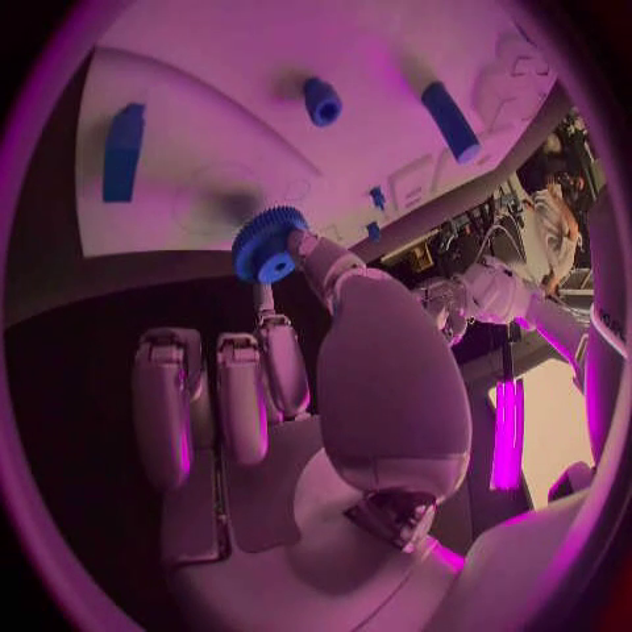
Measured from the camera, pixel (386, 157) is 12.1cm away.
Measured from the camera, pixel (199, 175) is 7.6cm away.
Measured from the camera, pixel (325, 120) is 5.3cm away.
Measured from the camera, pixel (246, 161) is 8.3cm away.
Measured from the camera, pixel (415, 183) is 17.1cm away.
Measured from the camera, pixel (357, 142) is 9.5cm away.
